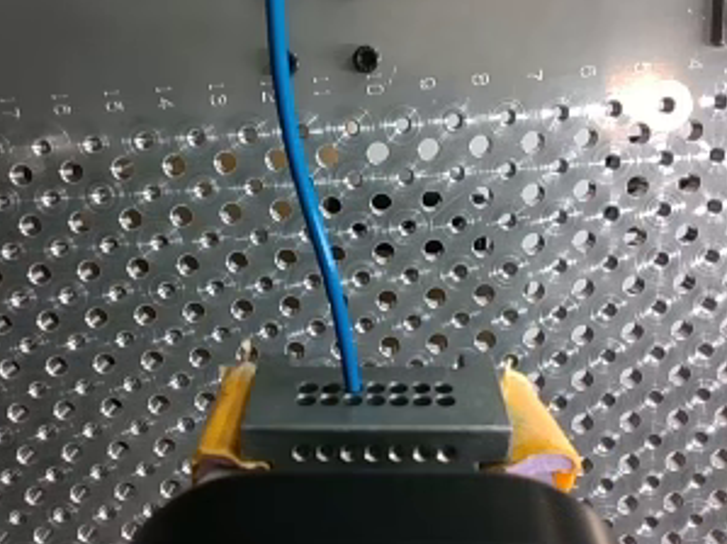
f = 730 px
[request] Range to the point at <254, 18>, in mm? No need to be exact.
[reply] About 275 millimeters.
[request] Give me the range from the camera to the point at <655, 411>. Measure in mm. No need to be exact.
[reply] About 311 millimeters.
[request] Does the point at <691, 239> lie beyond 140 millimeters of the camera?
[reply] Yes.
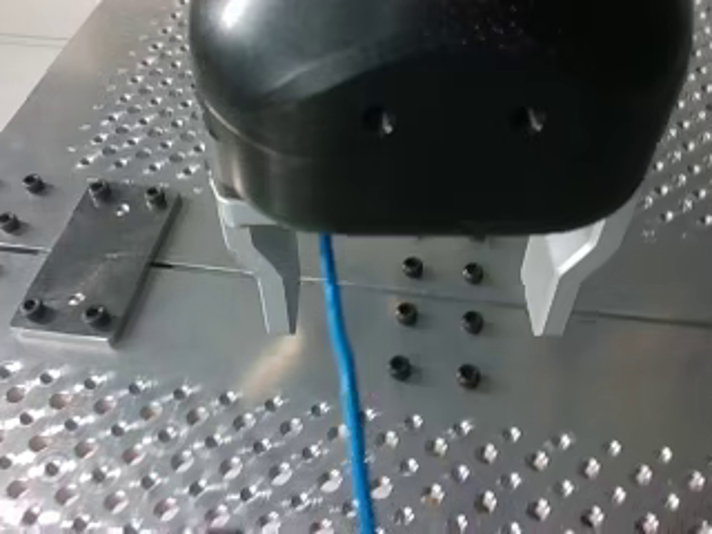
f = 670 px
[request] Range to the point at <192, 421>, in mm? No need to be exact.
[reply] About 283 millimeters.
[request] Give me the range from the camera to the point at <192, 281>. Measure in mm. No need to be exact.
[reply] About 332 millimeters.
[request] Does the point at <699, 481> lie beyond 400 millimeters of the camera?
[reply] No.
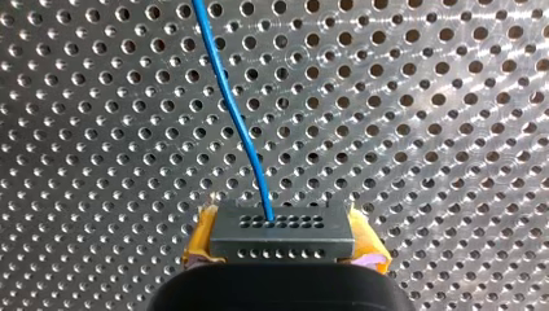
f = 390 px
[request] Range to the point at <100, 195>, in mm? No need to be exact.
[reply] About 304 millimeters.
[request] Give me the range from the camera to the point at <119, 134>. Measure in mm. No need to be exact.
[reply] About 286 millimeters.
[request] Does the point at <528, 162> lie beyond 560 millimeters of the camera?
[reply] No.
